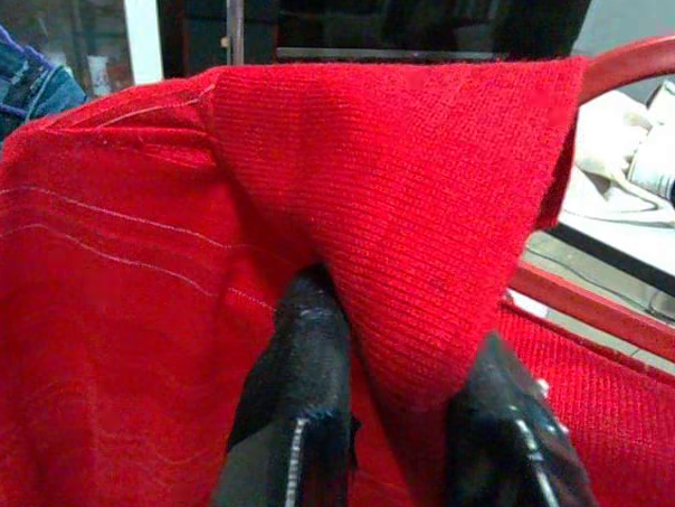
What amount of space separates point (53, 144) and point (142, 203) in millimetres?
28

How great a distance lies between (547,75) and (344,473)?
0.065 meters

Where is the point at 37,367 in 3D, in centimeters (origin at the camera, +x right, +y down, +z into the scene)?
(-9.5, 3.6, 14.4)

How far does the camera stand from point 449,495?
6.1 cm

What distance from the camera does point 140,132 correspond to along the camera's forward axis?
4.11 inches

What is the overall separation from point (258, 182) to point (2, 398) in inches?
4.55

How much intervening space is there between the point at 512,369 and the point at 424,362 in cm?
1.3

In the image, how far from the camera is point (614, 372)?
8.9cm

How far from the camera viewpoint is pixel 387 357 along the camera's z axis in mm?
64

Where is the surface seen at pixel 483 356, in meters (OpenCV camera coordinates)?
(0.020, 0.014, 0.063)

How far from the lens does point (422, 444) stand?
0.214 feet

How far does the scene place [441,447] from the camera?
0.063m

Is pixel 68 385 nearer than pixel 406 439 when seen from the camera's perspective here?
No

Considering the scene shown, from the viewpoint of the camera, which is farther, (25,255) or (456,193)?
(25,255)

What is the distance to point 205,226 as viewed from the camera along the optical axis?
10.8 cm

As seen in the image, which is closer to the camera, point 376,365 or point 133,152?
point 376,365

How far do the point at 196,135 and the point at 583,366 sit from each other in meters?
0.094

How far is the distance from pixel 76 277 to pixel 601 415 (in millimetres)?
132

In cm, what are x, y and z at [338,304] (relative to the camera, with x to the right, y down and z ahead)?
(0.0, 0.8, 7.3)

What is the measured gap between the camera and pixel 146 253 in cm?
11.5

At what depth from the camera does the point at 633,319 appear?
0.092 meters
